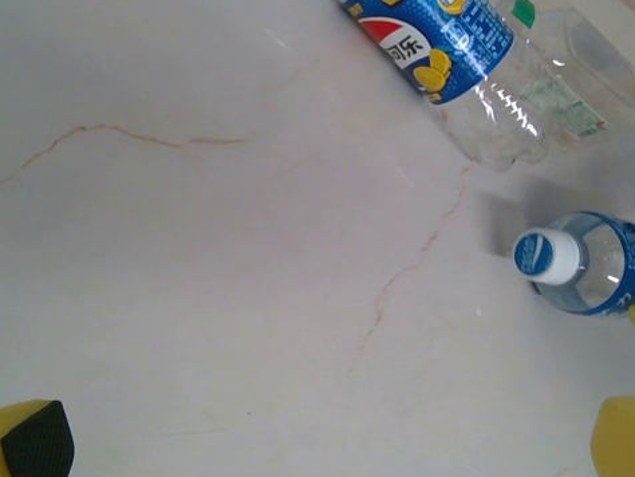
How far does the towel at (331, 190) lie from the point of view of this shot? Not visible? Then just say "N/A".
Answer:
N/A
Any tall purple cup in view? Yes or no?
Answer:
no
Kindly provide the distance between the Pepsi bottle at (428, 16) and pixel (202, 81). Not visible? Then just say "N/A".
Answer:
roughly 11.7 centimeters
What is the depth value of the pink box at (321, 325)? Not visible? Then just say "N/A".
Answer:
N/A
